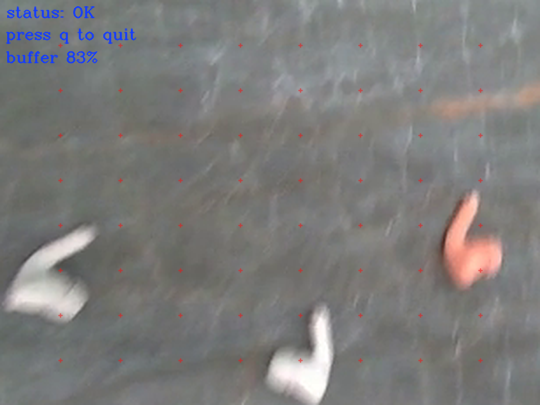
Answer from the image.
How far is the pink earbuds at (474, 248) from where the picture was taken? I'd estimate 24.9 cm.
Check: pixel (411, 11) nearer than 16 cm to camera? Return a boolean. False
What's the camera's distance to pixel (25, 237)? Around 24.2 cm.
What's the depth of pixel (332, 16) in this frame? Pixel (332, 16) sits about 23.6 cm away.
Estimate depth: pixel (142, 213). I'd say 24.4 cm.
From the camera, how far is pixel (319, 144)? Its depth is about 24.5 cm.
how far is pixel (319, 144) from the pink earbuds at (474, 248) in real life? Just about 6.9 cm.
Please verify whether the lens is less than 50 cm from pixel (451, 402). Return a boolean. True
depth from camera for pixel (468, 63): Approximately 24.4 cm.
